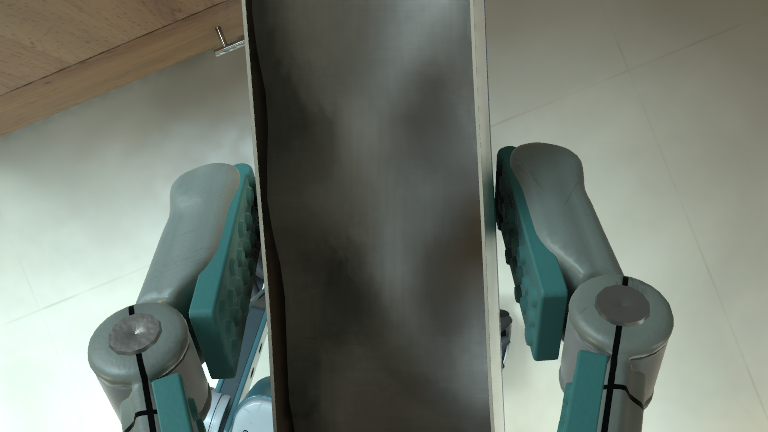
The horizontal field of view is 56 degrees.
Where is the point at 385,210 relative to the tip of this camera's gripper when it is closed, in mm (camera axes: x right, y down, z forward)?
(1, -2, 4)

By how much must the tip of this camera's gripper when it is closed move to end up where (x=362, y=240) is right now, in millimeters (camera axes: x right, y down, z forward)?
(-3, 3, 5)

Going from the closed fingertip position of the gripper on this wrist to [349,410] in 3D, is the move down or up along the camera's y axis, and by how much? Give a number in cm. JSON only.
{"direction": "down", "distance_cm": 3.5}

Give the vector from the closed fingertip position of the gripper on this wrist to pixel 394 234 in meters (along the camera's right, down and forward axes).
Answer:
(0.003, 0.002, 0.005)

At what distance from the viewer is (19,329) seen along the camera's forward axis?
1.394m

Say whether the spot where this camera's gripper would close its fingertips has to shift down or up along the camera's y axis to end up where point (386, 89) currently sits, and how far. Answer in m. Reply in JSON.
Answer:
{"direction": "up", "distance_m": 0.023}

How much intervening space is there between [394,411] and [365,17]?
0.074 metres

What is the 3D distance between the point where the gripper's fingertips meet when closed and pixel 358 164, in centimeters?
1.1

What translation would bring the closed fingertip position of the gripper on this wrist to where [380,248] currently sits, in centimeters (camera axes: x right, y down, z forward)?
(0.0, 0.4, 0.5)

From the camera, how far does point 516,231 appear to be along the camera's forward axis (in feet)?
0.366

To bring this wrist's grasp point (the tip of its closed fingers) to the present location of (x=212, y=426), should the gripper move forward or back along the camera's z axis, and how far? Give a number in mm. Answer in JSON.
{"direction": "forward", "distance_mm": 858}

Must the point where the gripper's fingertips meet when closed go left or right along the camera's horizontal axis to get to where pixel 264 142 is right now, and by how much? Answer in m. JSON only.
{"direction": "left", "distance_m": 0.021}

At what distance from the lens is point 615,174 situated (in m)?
1.351

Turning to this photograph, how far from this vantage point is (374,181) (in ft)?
0.404

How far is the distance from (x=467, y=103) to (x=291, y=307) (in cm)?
5.0

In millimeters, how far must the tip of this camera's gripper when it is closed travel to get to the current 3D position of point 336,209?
9

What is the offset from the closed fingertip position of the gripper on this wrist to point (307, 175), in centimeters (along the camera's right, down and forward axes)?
(-1.2, -0.8, 0.4)

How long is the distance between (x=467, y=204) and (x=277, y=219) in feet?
0.110

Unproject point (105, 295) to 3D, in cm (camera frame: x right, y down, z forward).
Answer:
(-53.2, 15.2, 138.7)

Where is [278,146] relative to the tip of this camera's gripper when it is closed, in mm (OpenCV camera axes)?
(-17, -13, 6)
